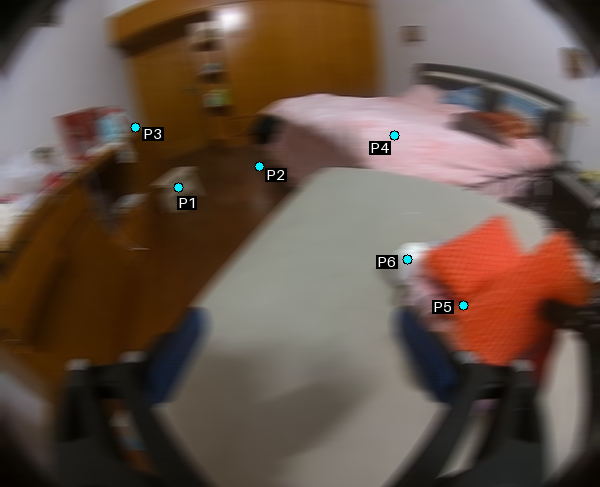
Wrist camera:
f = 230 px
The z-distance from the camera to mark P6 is 0.238 m.
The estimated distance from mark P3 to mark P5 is 2.290 m.
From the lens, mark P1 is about 1.559 m away.
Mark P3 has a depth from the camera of 1.414 m.
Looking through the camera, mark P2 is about 2.060 m away.
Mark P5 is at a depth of 0.163 m.
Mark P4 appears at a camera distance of 0.636 m.
